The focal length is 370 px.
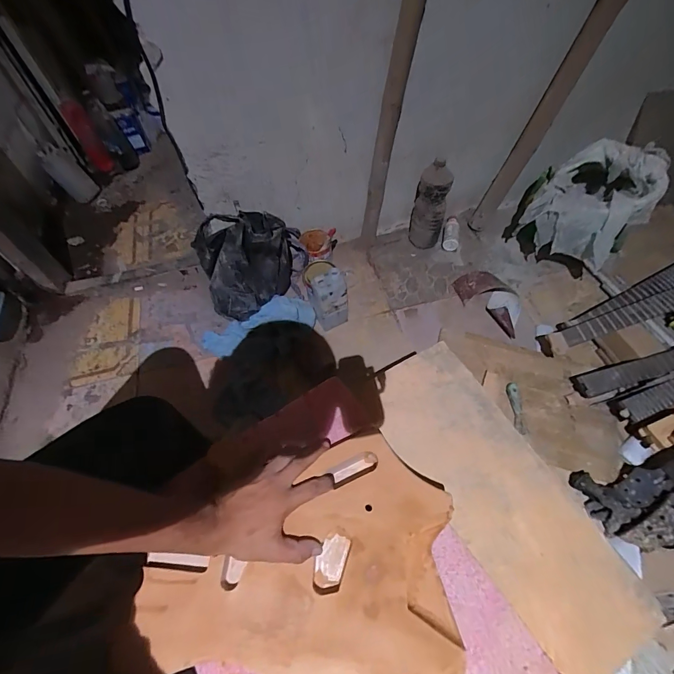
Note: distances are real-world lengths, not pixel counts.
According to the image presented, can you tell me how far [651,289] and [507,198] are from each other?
1.863 feet

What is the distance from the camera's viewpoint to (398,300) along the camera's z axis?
119.7 cm

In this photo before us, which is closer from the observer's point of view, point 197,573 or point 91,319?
point 197,573

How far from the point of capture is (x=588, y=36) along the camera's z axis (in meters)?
0.907

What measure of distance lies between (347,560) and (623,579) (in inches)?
13.99

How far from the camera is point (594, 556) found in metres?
0.486

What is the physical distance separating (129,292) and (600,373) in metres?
1.429

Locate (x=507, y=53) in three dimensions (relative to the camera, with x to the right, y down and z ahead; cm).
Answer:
(46.8, -77.7, 101.6)

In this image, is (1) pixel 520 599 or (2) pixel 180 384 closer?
(1) pixel 520 599

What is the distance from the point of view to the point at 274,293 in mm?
1149

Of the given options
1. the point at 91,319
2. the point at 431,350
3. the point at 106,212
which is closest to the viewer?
the point at 431,350

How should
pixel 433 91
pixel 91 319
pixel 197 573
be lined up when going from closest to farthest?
pixel 197 573
pixel 433 91
pixel 91 319

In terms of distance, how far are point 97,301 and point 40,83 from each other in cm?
81.0

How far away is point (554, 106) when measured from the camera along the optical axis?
1.023 meters

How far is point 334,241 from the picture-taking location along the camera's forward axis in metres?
1.323

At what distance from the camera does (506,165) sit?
117.4cm

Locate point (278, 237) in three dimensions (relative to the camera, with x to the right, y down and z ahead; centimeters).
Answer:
(-16.4, -27.9, 104.6)

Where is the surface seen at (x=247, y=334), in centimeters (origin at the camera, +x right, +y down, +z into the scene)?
(-26.6, -0.6, 110.4)

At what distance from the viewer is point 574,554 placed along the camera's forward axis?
0.484 m

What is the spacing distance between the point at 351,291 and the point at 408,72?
0.595m

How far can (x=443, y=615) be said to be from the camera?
0.423 metres

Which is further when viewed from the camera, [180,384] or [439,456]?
[180,384]

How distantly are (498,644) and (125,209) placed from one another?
1.740 m
